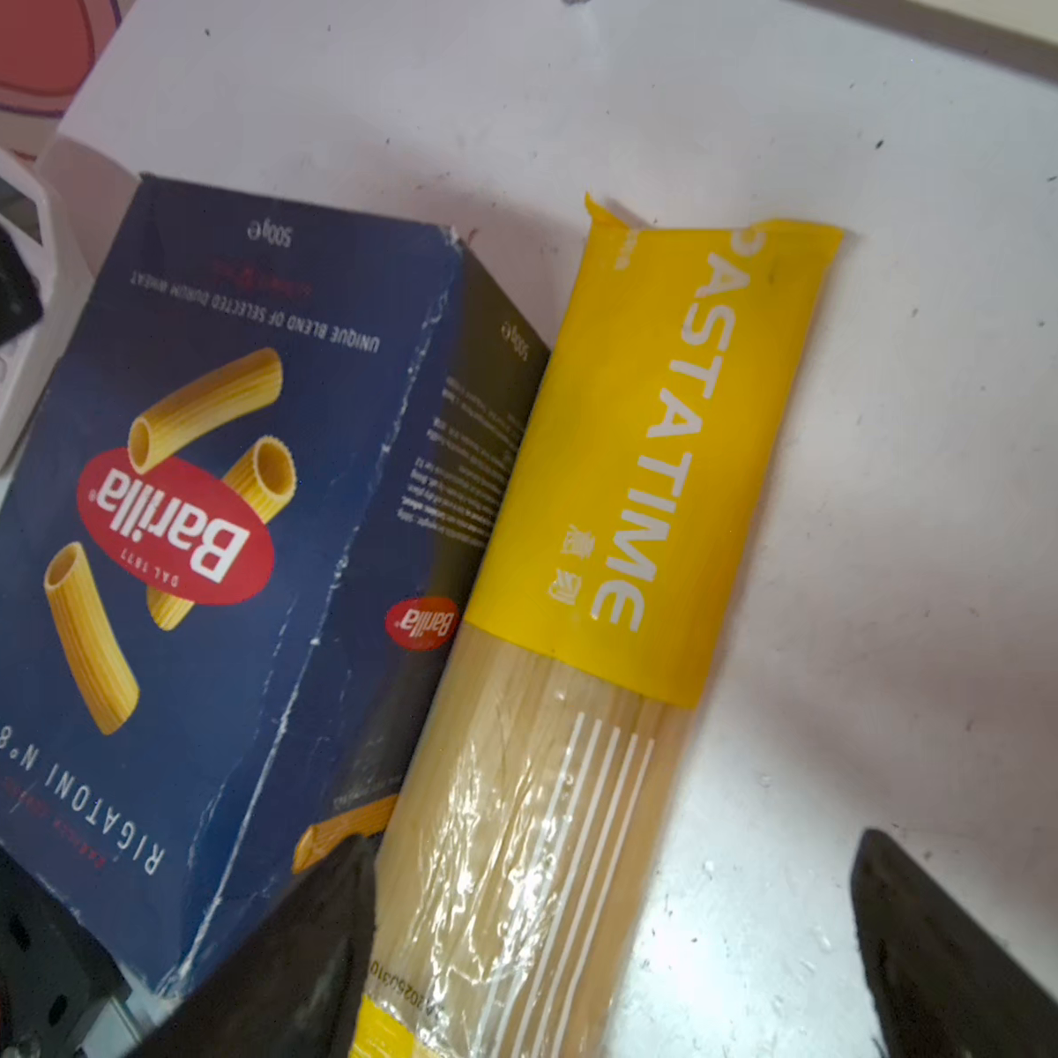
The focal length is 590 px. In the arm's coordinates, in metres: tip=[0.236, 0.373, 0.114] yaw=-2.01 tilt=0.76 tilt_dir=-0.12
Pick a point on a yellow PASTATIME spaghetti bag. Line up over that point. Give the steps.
Yellow PASTATIME spaghetti bag: pixel (517, 853)
Going straight down, the gripper lands at: (687, 773)
Gap right in the picture ≈ -0.047 m
Gap up in the picture ≈ -0.019 m
Picture right, in the arm's axes = (cos(yaw), sin(yaw)) = (cos(-2.01), sin(-2.01)) = (-0.425, -0.905)
Picture up, in the arm's axes = (-sin(yaw), cos(yaw)) = (0.905, -0.425)
Move = gap right × picture right + gap up × picture up = -0.047 × (-0.425, -0.905) + (-0.019) × (0.905, -0.425) = (0.003, 0.051) m
New position = tip + move = (0.236, 0.373) + (0.003, 0.051) = (0.239, 0.424) m
Length of the move = √(0.003² + 0.051²) = 0.051 m
Already lined up (within 0.02 m)? 0.051 ≥ 0.02, so no
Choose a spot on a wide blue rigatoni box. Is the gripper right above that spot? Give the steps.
Wide blue rigatoni box: pixel (175, 714)
Going straight down, the gripper lands at: (687, 773)
Gap right in the picture ≈ -0.132 m
Gap up in the picture ≈ 0.019 m
Picture right, in the arm's axes = (cos(yaw), sin(yaw)) = (cos(-2.01), sin(-2.01)) = (-0.425, -0.905)
Picture up, in the arm's axes = (-sin(yaw), cos(yaw)) = (0.905, -0.425)
Move = gap right × picture right + gap up × picture up = -0.132 × (-0.425, -0.905) + 0.019 × (0.905, -0.425) = (0.073, 0.111) m
New position = tip + move = (0.236, 0.373) + (0.073, 0.111) = (0.309, 0.484) m
Length of the move = √(0.073² + 0.111²) = 0.133 m
Lined up (within 0.02 m)? 0.133 ≥ 0.02, so no
